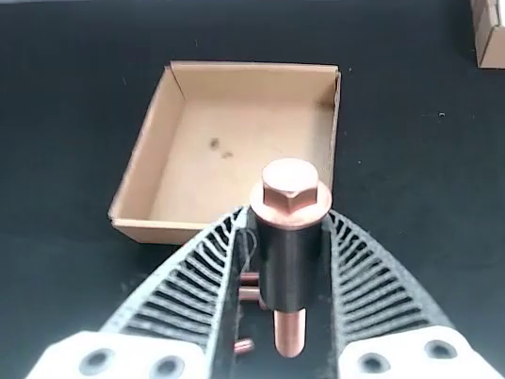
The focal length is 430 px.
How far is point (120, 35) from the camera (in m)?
0.500
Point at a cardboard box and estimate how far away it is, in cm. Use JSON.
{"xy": [220, 119], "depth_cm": 41.0}
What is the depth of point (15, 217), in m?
0.384
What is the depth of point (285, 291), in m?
0.126
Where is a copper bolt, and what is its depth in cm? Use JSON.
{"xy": [289, 324], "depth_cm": 13.9}
